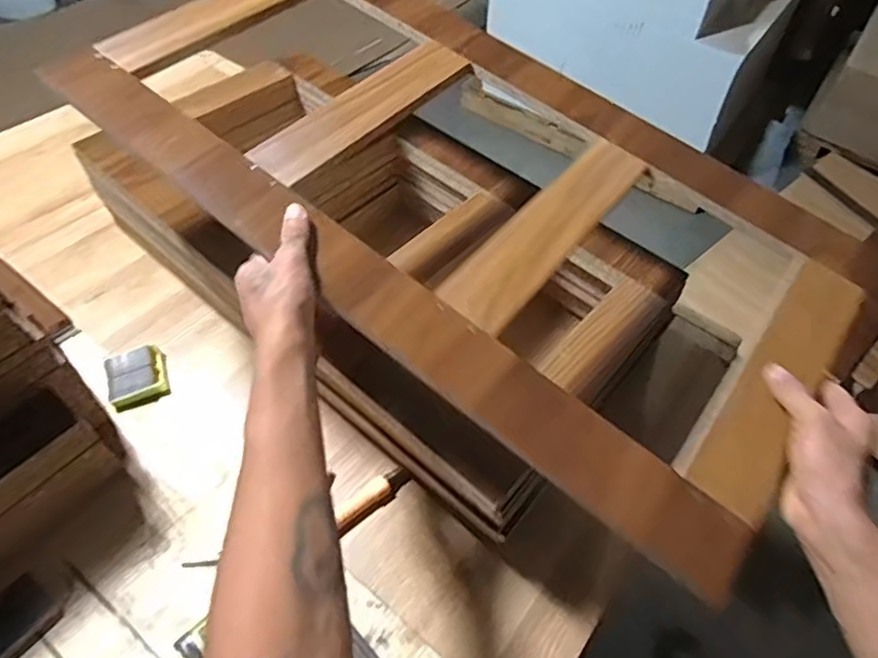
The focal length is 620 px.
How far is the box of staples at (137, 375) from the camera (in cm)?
77.4
